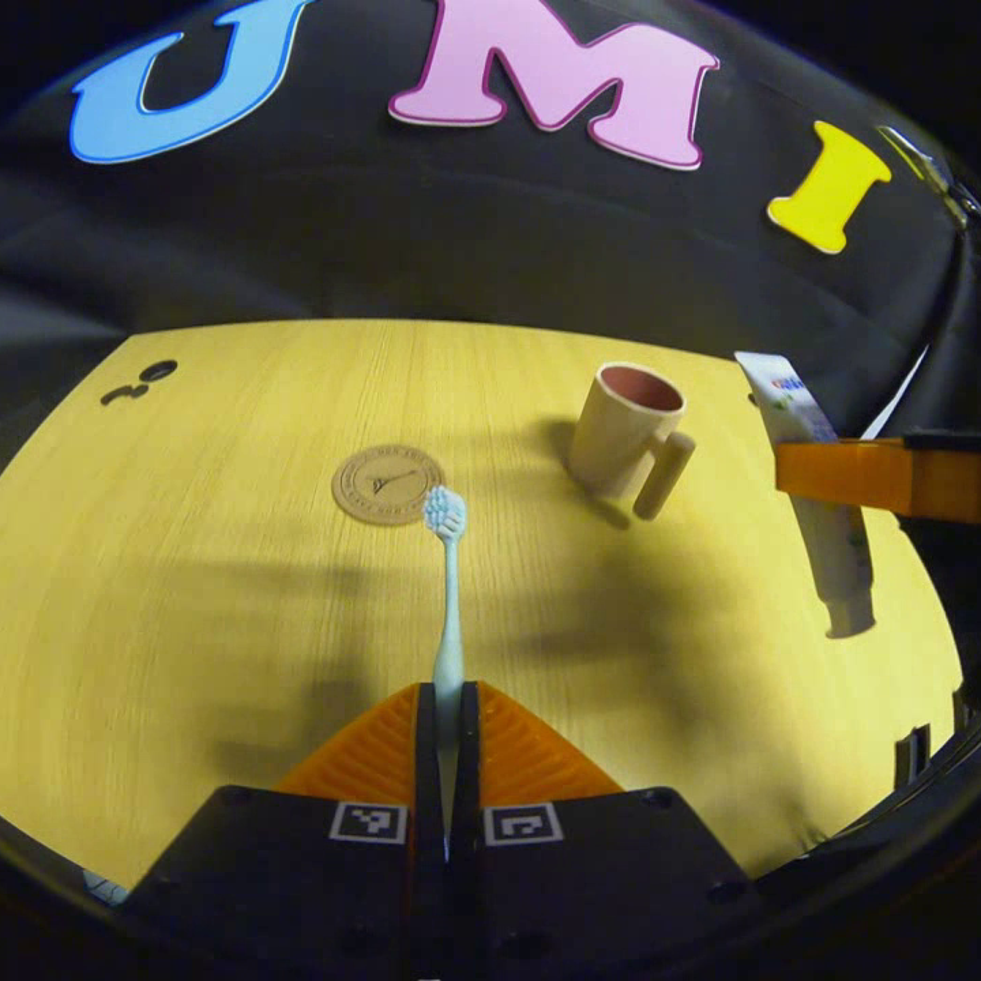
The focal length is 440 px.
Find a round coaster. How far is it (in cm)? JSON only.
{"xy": [390, 487], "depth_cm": 33.8}
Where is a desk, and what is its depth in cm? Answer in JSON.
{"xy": [126, 613], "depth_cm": 22.7}
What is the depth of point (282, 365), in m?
0.47
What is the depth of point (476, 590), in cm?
27.7
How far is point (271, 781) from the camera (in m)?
0.17
